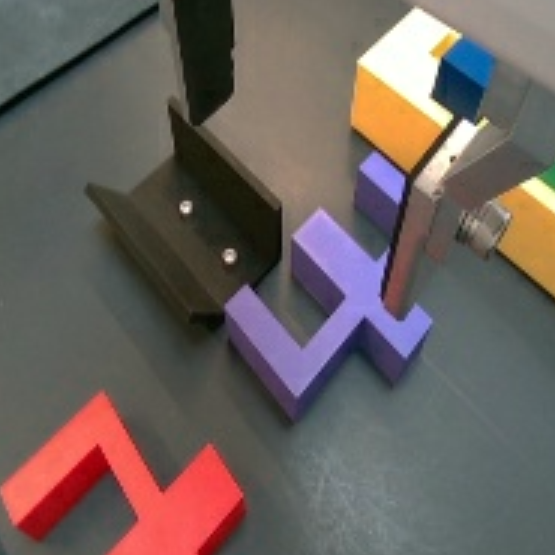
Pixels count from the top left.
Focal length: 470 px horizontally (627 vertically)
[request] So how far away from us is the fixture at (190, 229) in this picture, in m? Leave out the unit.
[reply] 0.363
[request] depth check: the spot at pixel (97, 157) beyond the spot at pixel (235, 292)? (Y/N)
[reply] Y
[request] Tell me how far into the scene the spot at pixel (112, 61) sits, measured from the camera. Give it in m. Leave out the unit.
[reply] 0.459
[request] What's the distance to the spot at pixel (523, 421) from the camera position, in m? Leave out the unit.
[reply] 0.307
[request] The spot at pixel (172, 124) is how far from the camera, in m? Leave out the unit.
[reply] 0.374
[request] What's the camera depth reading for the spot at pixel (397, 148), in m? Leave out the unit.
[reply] 0.391
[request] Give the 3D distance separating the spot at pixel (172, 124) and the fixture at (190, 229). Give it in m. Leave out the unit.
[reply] 0.067
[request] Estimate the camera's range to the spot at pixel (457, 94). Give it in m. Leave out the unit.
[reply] 0.344
